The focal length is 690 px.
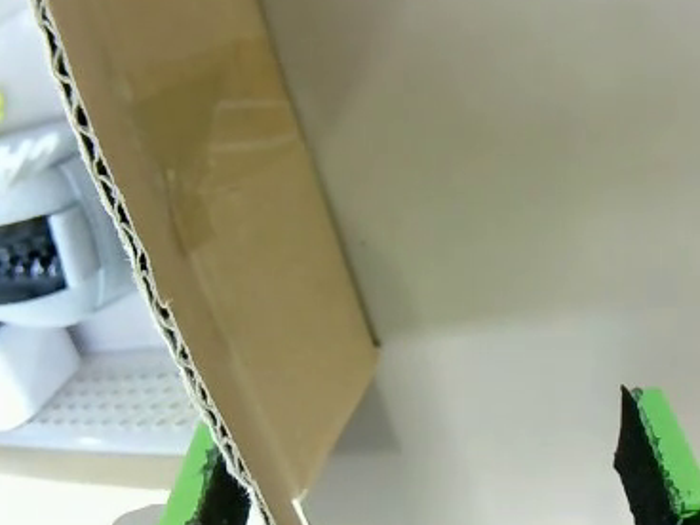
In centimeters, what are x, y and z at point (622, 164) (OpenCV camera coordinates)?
(10.1, -3.7, 24.3)

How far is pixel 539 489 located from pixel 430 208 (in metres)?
0.155

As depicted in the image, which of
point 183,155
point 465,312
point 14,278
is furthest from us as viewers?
point 465,312

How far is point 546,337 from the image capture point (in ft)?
0.938

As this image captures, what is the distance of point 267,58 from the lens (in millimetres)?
265

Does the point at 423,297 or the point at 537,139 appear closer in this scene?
the point at 537,139

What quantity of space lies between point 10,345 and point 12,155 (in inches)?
3.80

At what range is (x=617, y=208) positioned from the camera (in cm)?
25.1

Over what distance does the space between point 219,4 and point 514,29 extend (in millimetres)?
106

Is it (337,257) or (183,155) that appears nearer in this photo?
(183,155)

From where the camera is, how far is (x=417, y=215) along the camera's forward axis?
0.927ft

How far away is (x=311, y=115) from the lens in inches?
10.97

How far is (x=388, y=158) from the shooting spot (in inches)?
10.85

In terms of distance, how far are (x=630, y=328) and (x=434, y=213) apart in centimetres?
9.4

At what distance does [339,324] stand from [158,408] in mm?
108

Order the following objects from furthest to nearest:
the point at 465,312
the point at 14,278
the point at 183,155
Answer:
the point at 465,312 → the point at 14,278 → the point at 183,155

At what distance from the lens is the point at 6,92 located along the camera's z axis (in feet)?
1.078

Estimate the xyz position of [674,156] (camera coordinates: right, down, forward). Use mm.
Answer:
(119, -39, 234)

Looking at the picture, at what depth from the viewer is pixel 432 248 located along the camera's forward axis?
0.939 feet

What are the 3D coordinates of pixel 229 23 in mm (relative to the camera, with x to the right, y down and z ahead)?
(-44, -85, 237)

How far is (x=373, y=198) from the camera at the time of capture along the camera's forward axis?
286 millimetres

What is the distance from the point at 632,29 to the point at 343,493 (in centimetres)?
28.0

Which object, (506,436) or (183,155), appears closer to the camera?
(183,155)
